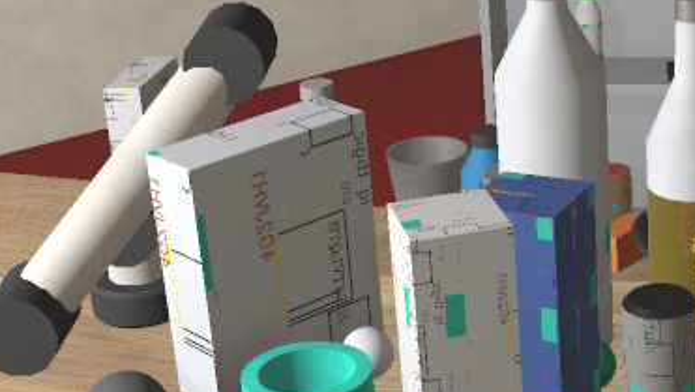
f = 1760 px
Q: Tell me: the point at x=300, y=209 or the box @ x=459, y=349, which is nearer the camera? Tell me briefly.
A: Going with the box @ x=459, y=349.
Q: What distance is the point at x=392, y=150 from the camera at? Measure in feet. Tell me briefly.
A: About 5.5ft.
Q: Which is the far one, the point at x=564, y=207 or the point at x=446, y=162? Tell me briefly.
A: The point at x=446, y=162 lies farther out.
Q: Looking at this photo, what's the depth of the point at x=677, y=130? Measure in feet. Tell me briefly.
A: Maybe 4.3ft.
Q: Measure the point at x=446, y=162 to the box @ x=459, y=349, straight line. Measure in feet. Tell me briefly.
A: Approximately 1.5ft.
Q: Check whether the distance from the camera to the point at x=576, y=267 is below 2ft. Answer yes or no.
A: no
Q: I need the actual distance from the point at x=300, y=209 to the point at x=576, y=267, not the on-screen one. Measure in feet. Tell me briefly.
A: About 0.8ft.
